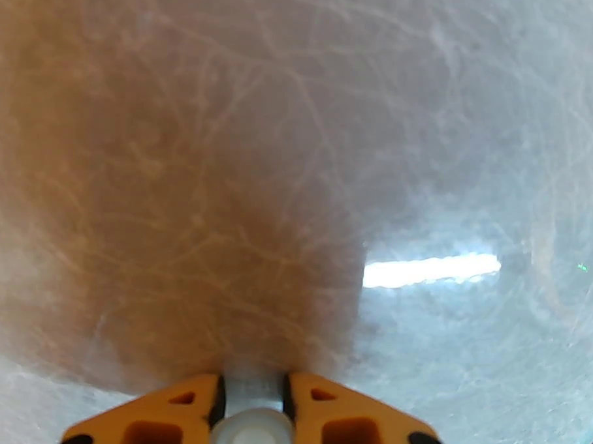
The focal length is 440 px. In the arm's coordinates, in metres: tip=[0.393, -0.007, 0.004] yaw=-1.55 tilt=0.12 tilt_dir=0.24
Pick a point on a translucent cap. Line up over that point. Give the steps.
Translucent cap: at (250, 442)
Where the gripper would land: (214, 368)
Offset right in the picture ≈ 0.006 m
Offset up in the picture ≈ 0.008 m (as if seen from straight overhead; perspective puts the point's pixel below the landing spot)
Picture right, in the arm's axes = (cos(yaw), sin(yaw)) = (cos(-1.55), sin(-1.55)) = (0.021, -1.000)
Picture up, in the arm's axes = (-sin(yaw), cos(yaw)) = (1.000, 0.021)
Move = offset right × picture right + offset up × picture up = 0.006 × (0.021, -1.000) + 0.008 × (1.000, 0.021) = (0.008, -0.006) m
Target = tip + move = (0.393, -0.007) + (0.008, -0.006) = (0.401, -0.013) m
Length of the move = √(0.008² + (-0.006)²) = 0.010 m
Lined up before moving (within 0.02 m)? 0.010 < 0.02, so yes
